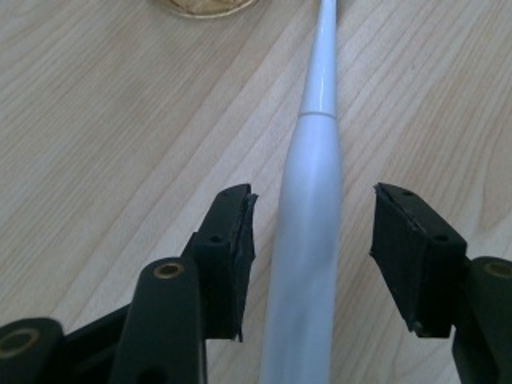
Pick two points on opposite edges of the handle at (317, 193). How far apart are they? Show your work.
Actual size ≈ 2.4 cm
Edges: (281, 190), (342, 195)
Size in pixels = √((342 - 281)² + (195 - 190)²) = 61 px
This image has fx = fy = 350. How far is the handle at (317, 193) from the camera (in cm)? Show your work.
Distance = focal length · actual size / size in pixels = 350 · 2.4 / 61 = 13.8 cm
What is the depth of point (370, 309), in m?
0.14
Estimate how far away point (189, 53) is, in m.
0.16
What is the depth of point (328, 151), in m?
0.13
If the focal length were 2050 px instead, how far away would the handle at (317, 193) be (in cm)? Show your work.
Distance = focal length · actual size / size in pixels = 2050 · 2.4 / 61 = 80.7 cm
